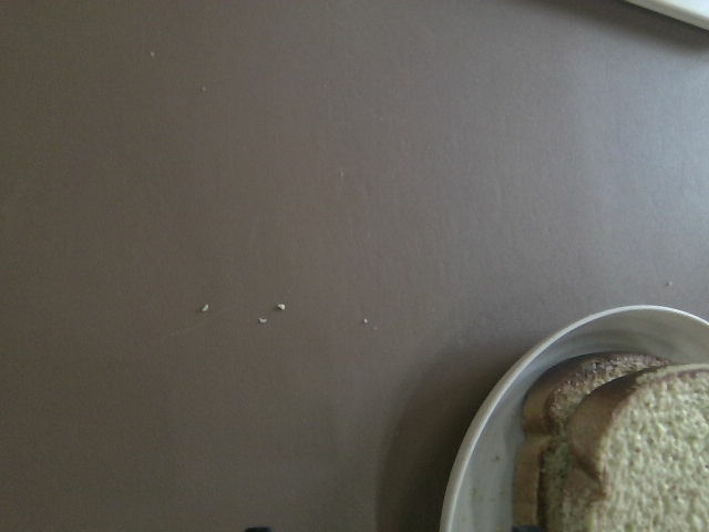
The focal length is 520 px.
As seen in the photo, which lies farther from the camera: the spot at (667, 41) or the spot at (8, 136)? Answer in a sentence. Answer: Of the spot at (667, 41) and the spot at (8, 136), the one sitting further away is the spot at (667, 41).
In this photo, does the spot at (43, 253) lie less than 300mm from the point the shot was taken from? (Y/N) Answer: Y.
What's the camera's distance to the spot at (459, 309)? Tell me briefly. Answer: Measured from the camera, the spot at (459, 309) is 226mm away.
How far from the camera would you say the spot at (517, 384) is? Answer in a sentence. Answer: From the viewpoint of this photo, the spot at (517, 384) is 220mm away.
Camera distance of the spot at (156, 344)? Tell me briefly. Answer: The camera is separated from the spot at (156, 344) by 185mm.
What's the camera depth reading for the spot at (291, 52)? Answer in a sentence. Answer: The distance from the camera to the spot at (291, 52) is 210mm.
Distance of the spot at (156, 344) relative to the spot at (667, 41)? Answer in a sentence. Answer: The 3D distance between the spot at (667, 41) and the spot at (156, 344) comes to 304mm.
